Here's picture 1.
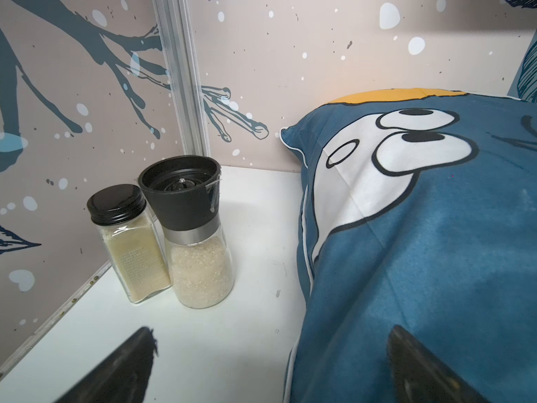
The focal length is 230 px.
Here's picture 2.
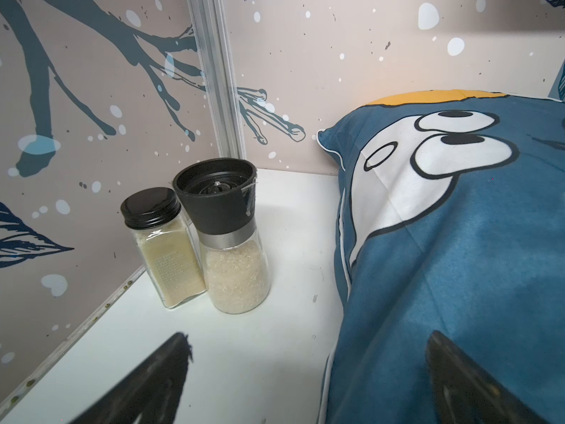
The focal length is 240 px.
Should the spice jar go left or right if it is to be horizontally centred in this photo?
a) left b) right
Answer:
b) right
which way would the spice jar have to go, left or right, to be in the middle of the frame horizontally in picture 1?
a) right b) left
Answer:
a) right
